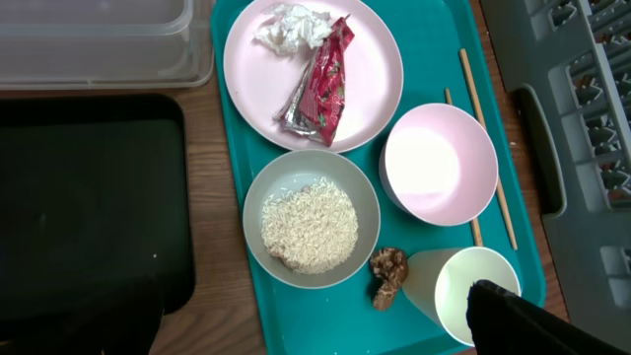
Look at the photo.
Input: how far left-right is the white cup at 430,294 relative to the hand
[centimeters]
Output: 9.2 to the right
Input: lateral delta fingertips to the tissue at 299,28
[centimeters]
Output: 1.7 to the left
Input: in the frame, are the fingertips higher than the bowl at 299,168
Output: no
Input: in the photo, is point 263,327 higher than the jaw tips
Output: no
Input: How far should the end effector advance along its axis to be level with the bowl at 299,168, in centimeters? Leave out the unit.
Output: 21.4
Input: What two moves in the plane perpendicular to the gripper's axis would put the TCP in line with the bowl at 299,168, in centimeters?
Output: 1.6 to the left and 5.6 down
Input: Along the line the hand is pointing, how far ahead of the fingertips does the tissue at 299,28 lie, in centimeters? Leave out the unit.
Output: 28.2
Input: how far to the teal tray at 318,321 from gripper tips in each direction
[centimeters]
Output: 0.3 to the right, 18.9 down and 14.6 forward
